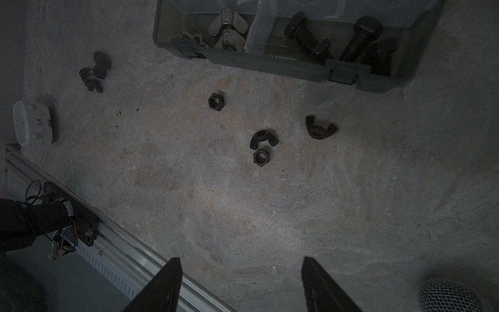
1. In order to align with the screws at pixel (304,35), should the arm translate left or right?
right
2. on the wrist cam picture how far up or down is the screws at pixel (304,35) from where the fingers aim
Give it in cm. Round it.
up 12
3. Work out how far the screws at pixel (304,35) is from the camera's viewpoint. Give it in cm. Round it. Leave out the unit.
20
